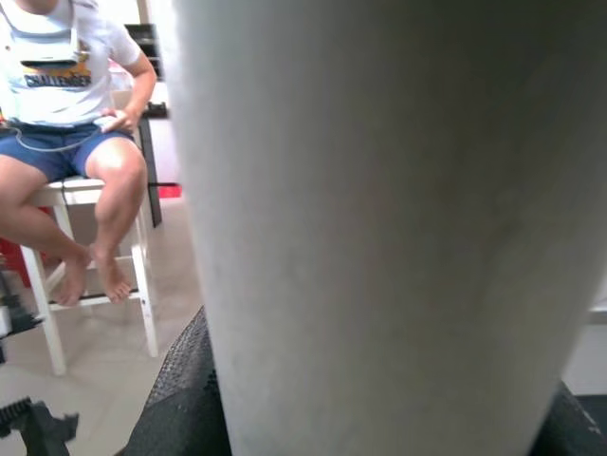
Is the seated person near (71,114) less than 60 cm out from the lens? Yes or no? No
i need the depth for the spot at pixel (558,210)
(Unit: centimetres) Looks like 4.9 cm.
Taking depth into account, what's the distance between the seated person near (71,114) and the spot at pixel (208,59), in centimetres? It's about 127.2 cm.
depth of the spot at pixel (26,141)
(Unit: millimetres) 1054 mm, roughly.
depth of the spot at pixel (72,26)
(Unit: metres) That's 1.013 m.
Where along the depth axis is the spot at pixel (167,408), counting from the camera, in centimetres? About 6.2 cm from the camera.
